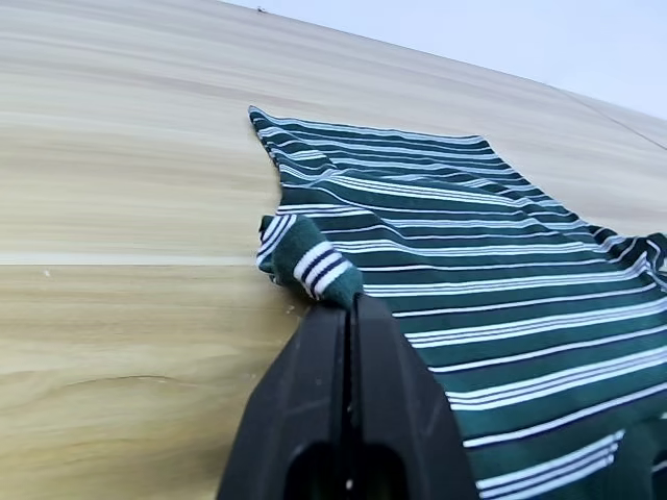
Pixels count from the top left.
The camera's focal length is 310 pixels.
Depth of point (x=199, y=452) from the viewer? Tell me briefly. Roughly 12.0 centimeters.
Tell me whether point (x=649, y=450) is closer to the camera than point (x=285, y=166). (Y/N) Y
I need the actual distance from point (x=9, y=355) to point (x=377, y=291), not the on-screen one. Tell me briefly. Looks like 15.8 centimeters.
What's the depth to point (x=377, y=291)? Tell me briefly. I'd say 16.4 centimeters.
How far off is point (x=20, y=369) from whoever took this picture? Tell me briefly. Looks like 12.1 centimeters.
